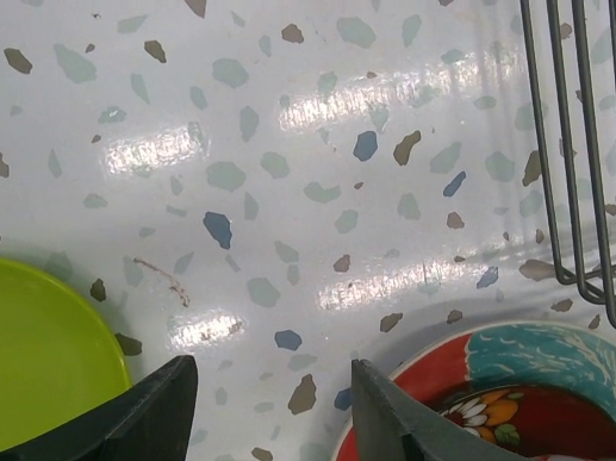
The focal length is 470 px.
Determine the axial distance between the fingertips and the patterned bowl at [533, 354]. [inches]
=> 2.6
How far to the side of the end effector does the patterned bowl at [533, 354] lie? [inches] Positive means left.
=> -5.6
